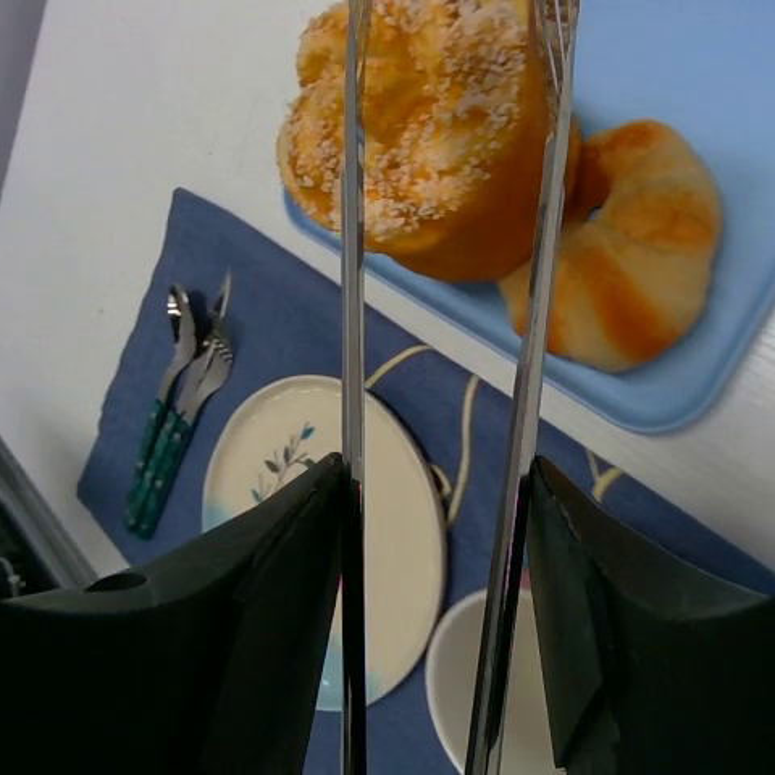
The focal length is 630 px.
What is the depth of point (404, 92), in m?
0.25
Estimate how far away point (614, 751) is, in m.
0.07
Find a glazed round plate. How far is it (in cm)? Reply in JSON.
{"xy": [283, 428], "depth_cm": 42.1}
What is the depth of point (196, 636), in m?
0.06
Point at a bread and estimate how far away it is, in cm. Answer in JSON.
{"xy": [635, 265], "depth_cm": 25.3}
